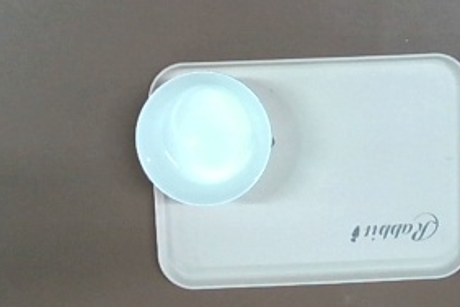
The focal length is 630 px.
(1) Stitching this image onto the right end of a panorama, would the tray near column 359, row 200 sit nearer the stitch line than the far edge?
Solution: no
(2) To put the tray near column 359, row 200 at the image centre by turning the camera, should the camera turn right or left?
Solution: right
